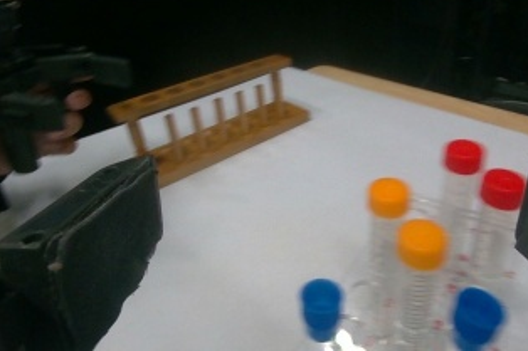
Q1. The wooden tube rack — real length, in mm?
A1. 197 millimeters.

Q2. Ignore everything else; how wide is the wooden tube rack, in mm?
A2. 101 millimeters.

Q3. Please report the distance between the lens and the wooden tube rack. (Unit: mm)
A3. 441 millimeters.

